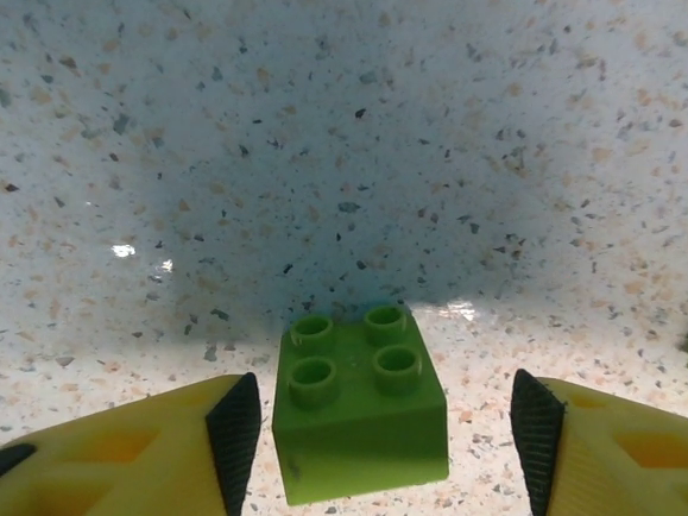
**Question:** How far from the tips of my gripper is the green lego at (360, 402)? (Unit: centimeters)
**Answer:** 1.1

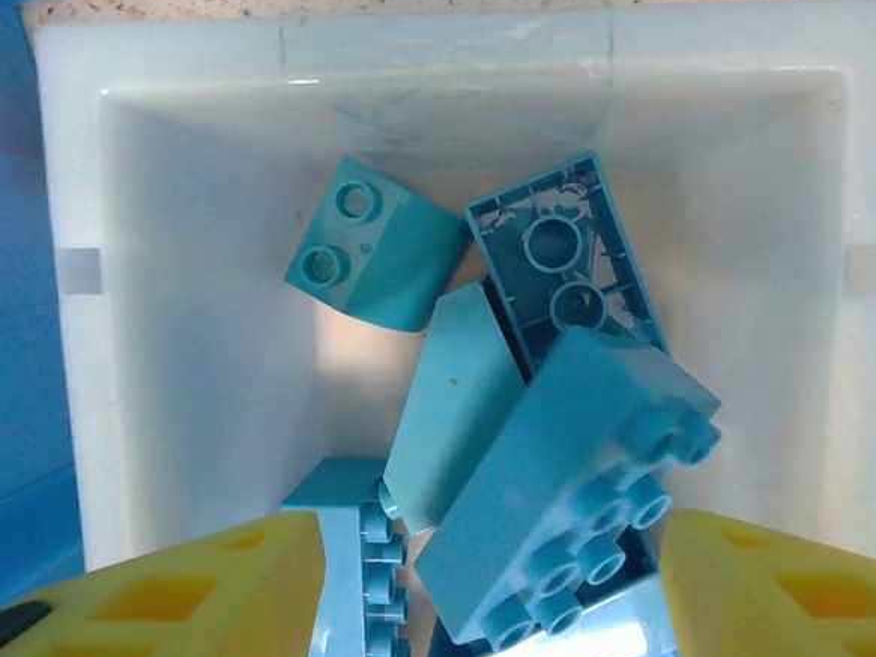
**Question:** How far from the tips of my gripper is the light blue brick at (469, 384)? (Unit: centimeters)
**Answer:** 4.1

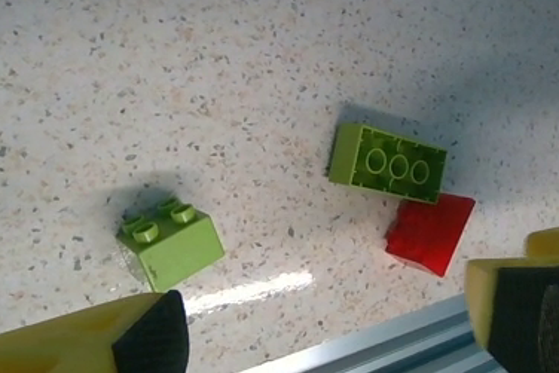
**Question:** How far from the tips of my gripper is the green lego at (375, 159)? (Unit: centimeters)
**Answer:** 21.1

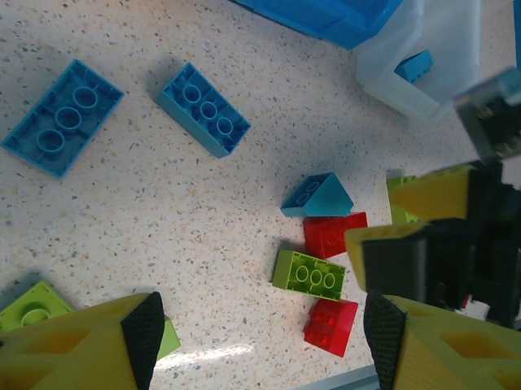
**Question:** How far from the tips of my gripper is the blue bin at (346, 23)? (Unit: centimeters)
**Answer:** 26.3

